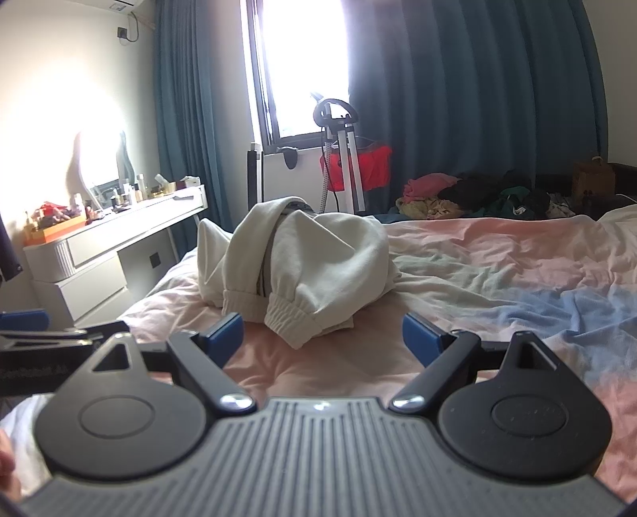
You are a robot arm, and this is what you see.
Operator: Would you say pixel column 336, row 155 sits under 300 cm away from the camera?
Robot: yep
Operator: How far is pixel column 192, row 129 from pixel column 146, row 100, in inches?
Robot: 18 in
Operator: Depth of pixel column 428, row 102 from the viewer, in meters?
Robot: 1.44 m
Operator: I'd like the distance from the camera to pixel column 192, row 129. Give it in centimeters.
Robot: 175 cm
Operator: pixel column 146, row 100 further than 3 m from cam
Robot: nope
